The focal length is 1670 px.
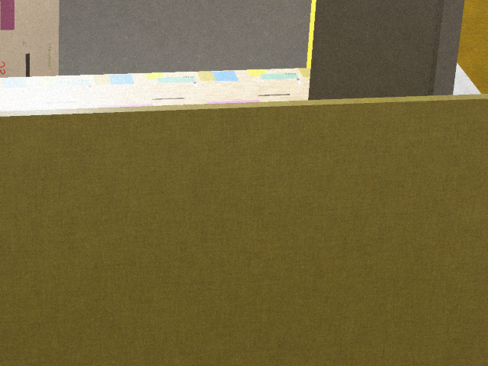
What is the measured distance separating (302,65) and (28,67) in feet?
5.29

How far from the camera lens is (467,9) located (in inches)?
196.95

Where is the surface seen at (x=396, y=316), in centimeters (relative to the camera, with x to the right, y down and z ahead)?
(28.2, 24.5, 307.6)

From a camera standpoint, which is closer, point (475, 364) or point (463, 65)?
point (475, 364)

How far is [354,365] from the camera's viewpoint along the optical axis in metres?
3.11

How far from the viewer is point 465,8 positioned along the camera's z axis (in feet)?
16.40

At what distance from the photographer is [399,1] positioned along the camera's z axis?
3188mm

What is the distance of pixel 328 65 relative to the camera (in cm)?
330.7

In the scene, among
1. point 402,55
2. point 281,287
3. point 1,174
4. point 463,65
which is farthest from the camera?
point 463,65

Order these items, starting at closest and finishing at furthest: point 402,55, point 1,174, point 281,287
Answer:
point 1,174, point 281,287, point 402,55

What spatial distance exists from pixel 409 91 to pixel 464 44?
1847 millimetres

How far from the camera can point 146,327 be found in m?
2.98

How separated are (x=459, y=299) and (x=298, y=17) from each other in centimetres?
360.1

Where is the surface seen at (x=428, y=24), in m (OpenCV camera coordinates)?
(0.353, -0.302, 3.184)

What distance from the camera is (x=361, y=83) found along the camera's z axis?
3.29 meters

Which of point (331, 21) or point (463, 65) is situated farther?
point (463, 65)

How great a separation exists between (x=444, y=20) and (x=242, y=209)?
598 millimetres

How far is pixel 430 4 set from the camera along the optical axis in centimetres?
316.5

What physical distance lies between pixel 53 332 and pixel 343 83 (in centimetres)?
79.4

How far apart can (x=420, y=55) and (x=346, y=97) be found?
0.615ft

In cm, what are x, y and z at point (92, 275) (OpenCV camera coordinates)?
(-26.4, 16.1, 290.5)

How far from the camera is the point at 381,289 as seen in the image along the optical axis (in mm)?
3042
